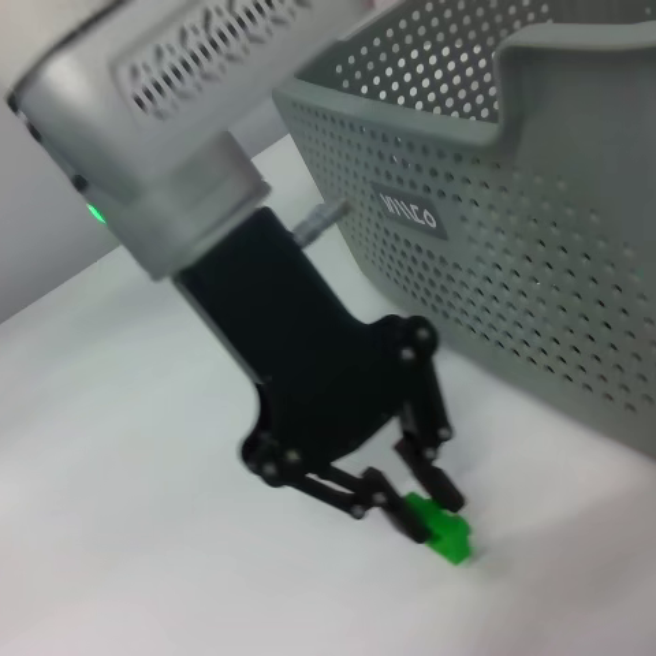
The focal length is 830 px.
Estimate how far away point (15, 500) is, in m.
0.535
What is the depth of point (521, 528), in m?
0.340
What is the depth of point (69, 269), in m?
0.853
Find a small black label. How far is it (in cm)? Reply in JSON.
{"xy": [406, 213], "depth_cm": 37.4}
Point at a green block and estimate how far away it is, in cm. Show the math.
Position in the image: (440, 528)
Opposite edges: (425, 544), (447, 511)
Size in the image = sqrt((447 - 425)**2 + (544 - 511)**2) = 40 px
Physical size ~ 1.6 cm
Distance = focal length * physical size / size in the image = 830 * 1.6 / 40 = 33.2 cm
